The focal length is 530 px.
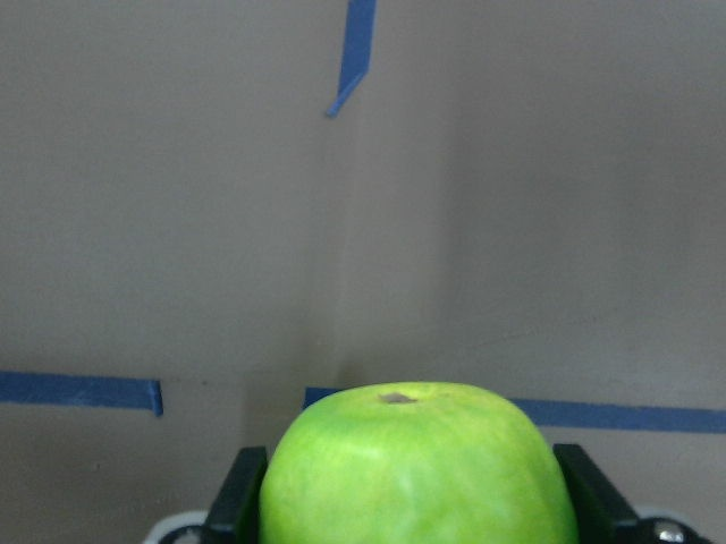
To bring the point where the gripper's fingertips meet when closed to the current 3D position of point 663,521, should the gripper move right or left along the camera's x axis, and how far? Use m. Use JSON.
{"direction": "right", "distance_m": 0.047}

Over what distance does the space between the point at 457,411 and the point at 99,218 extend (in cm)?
12.9

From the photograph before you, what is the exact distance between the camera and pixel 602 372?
0.679 ft

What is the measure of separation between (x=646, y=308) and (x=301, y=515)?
0.158m

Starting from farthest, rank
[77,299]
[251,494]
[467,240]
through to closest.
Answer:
[467,240], [77,299], [251,494]

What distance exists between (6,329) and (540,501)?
0.549 ft

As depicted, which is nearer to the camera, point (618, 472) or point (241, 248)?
point (241, 248)

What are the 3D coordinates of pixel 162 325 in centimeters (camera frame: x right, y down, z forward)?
(-6.8, 1.7, 17.6)

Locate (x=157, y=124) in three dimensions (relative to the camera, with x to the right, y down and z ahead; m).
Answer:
(-0.070, -0.050, 0.175)

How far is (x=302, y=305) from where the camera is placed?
0.606 feet

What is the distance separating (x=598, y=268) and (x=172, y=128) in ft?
0.542

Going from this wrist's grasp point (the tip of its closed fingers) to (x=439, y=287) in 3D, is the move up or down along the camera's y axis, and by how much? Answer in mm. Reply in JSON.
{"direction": "up", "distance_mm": 53}

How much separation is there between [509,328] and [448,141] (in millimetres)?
74

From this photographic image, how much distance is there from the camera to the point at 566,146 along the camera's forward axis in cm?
20.3

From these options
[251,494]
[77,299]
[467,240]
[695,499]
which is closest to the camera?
[251,494]

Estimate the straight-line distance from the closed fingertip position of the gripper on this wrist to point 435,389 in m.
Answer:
0.028

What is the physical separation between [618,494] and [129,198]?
0.538 ft

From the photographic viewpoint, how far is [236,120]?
18.0 centimetres

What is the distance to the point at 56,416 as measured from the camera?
0.560ft

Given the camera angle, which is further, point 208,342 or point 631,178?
point 631,178

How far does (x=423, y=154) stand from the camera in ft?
0.631

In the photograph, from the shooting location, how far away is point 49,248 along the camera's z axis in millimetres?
170

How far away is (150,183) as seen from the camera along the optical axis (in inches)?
6.89

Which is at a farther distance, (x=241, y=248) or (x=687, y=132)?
(x=687, y=132)

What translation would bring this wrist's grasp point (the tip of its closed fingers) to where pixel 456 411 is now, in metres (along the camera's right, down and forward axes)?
(0.013, -0.018, -0.010)

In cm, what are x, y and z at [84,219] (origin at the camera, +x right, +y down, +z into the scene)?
(-9.2, -1.8, 17.2)

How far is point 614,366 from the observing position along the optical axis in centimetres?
20.8
